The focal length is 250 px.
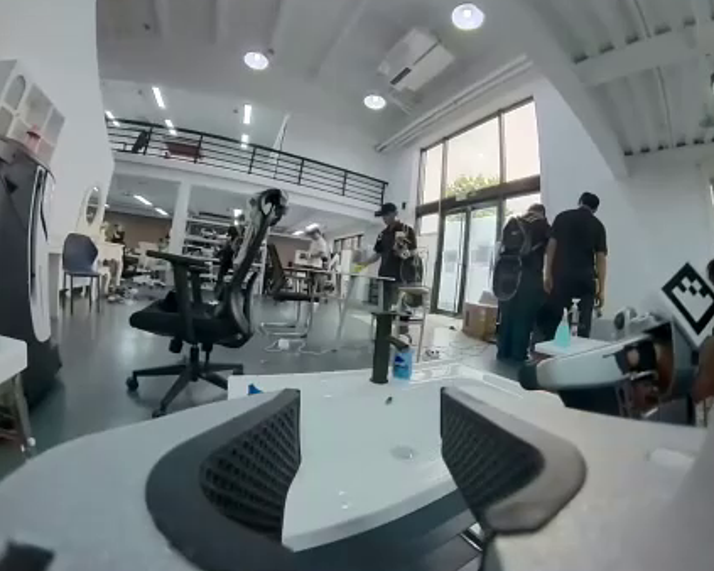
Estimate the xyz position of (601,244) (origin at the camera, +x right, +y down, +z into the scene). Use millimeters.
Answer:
(2085, -318, 1617)

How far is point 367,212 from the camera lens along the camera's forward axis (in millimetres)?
6808

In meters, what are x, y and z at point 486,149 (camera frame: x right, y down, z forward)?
(2.720, -2.848, 4.524)

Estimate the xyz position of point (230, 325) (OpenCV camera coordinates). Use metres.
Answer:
(-0.604, 0.194, 1.160)

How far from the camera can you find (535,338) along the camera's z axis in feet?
8.007

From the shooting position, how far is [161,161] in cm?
426.6

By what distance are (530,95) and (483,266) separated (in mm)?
3469

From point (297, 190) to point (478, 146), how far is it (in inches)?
169.64

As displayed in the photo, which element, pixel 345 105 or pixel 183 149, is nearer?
pixel 183 149

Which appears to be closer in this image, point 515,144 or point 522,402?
point 522,402

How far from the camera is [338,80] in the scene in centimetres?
516.5

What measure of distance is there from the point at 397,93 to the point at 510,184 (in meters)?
3.539

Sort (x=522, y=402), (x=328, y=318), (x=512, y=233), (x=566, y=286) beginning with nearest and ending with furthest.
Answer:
(x=522, y=402) → (x=566, y=286) → (x=512, y=233) → (x=328, y=318)

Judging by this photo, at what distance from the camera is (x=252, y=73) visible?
14.859 feet

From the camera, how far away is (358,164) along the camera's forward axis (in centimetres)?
669.9

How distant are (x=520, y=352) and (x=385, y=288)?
1637 millimetres

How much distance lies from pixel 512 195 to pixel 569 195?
1.264 m

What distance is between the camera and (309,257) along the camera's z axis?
5.235m

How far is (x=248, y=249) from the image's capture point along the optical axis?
1.171 metres

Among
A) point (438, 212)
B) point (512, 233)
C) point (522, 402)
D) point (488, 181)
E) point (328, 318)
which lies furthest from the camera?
point (438, 212)

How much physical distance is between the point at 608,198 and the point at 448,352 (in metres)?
3.003

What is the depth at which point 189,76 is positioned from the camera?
3.985m
